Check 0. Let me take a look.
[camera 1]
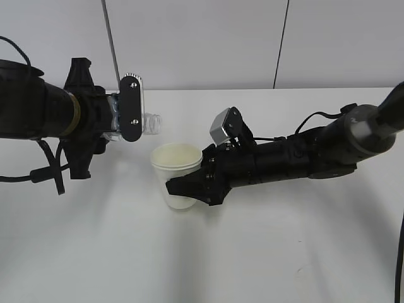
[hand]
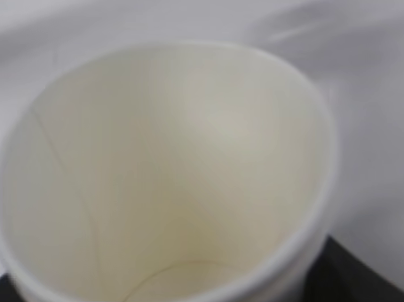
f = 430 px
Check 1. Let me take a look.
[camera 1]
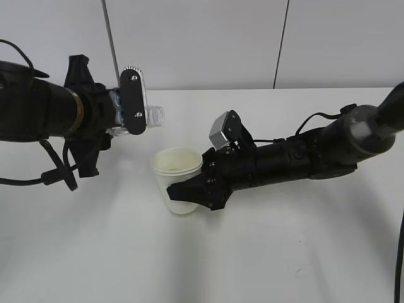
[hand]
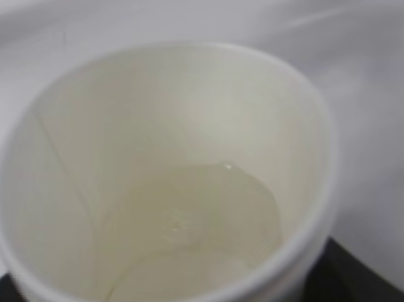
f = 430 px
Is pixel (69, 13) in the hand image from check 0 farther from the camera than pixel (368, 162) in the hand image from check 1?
Yes.
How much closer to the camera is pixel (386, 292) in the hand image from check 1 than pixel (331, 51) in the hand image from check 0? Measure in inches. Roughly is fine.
8 inches.
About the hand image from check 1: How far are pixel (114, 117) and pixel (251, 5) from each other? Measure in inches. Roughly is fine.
9 inches.
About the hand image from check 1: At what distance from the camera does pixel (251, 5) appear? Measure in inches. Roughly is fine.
13 inches.
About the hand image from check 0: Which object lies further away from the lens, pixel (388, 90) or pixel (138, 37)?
Pixel (138, 37).
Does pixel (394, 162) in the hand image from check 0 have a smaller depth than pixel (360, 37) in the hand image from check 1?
Yes.
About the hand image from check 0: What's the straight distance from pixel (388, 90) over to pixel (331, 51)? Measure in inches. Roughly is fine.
2 inches.
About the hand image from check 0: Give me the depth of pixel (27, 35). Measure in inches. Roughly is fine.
16 inches.
